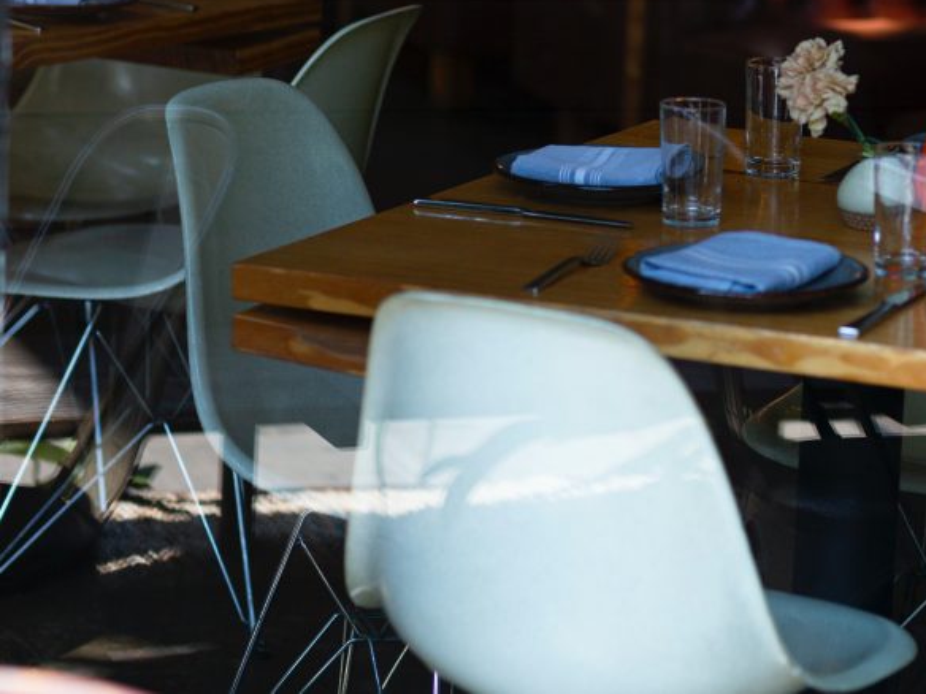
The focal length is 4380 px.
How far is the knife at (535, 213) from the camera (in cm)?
427.7
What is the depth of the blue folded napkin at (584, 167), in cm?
436.3
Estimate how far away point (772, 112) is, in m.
4.50
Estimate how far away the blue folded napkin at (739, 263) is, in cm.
401.2
